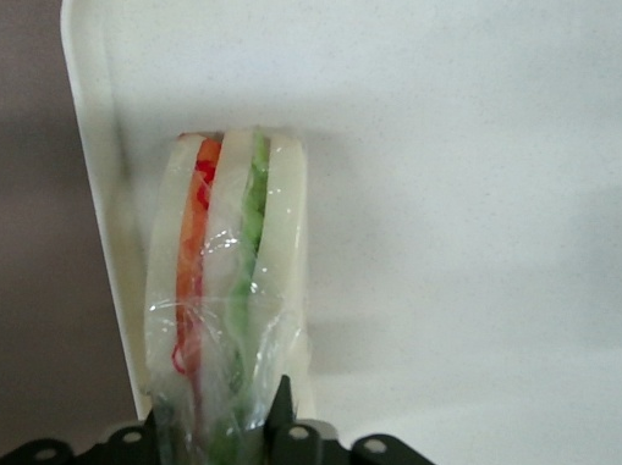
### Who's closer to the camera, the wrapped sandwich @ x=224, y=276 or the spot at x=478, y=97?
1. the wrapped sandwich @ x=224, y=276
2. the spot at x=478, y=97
1.

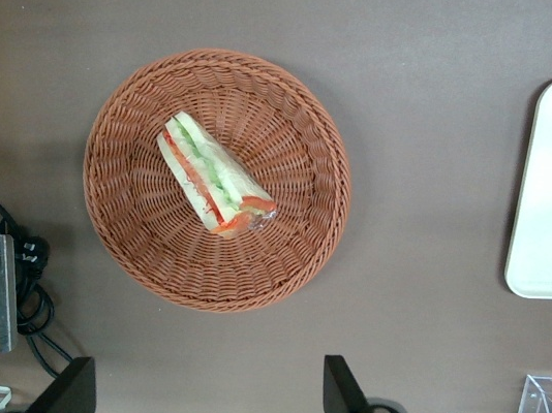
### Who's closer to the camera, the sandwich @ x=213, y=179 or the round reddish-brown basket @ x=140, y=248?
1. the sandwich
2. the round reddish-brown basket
1.

